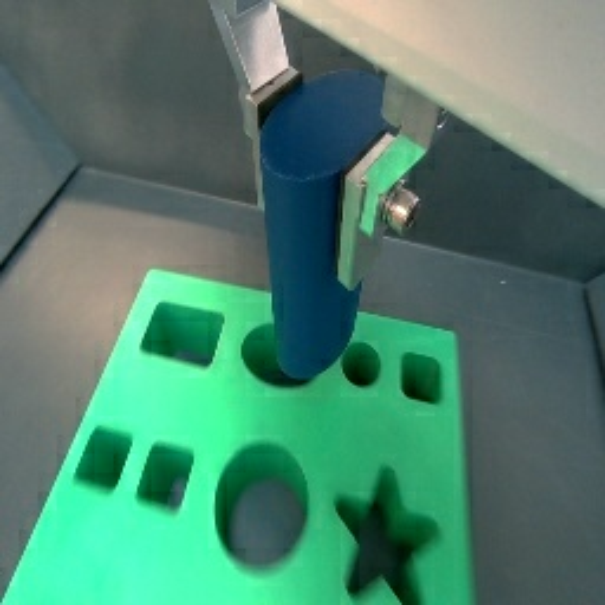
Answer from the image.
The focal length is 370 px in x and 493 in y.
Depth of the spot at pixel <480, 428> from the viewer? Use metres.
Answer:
about 0.276 metres
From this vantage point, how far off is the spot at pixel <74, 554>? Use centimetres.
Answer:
about 19.1 centimetres
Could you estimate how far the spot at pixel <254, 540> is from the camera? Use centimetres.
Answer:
about 23.8 centimetres
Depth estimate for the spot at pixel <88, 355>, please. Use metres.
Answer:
about 0.304 metres
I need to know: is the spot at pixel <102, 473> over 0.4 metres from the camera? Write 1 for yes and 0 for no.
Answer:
0
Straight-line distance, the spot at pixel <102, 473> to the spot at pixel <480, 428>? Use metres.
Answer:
about 0.265 metres
